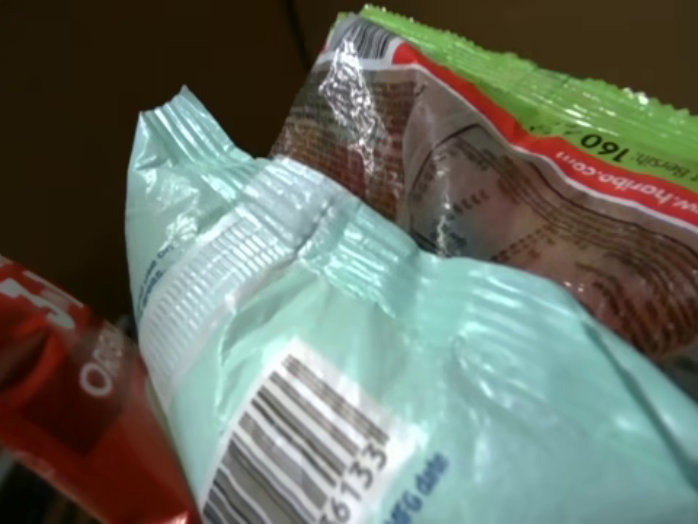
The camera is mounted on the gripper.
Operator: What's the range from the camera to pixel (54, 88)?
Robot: Roughly 349 millimetres from the viewpoint.
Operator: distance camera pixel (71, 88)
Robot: Looks like 360 millimetres.
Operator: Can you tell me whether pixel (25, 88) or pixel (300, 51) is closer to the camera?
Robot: Pixel (25, 88) is closer to the camera.
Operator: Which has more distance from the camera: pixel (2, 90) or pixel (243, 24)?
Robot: Pixel (243, 24), by depth.
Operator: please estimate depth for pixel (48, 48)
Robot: Close to 339 millimetres.
